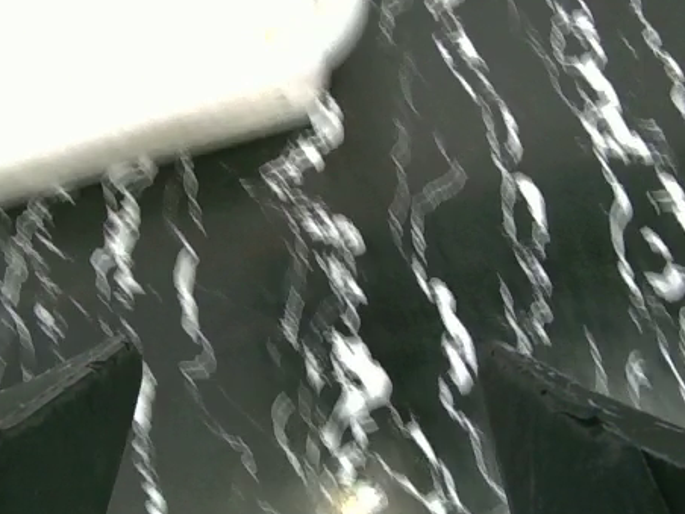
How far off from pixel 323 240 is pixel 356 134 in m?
0.067

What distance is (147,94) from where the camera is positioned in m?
0.254

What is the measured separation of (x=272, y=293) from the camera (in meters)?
0.329

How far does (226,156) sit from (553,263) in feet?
0.645

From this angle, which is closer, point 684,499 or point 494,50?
point 684,499

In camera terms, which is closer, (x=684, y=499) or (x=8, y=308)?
(x=684, y=499)

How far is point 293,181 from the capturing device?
0.346 metres

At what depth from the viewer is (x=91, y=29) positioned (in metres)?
0.397

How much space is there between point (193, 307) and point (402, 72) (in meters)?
0.184

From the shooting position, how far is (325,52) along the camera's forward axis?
0.809ft

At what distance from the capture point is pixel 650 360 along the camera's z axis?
289mm

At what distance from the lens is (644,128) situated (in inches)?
12.62

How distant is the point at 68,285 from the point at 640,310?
31.9 centimetres

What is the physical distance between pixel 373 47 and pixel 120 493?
29.6 cm

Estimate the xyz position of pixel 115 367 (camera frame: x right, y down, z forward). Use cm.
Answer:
(-5.0, 2.4, 12.7)

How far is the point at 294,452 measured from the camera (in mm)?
304

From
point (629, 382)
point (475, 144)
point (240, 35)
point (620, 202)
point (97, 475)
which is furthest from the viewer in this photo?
point (240, 35)

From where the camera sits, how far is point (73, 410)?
105 millimetres

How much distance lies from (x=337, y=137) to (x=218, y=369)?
0.491 ft

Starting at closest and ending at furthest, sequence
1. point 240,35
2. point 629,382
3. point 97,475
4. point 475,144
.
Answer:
point 97,475, point 629,382, point 475,144, point 240,35

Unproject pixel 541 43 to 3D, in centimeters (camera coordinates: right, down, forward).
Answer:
(11.3, -12.2, 34.4)

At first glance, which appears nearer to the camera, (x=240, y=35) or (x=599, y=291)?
(x=599, y=291)

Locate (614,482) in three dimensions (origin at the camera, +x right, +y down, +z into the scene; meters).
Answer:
(0.038, 0.031, 0.082)
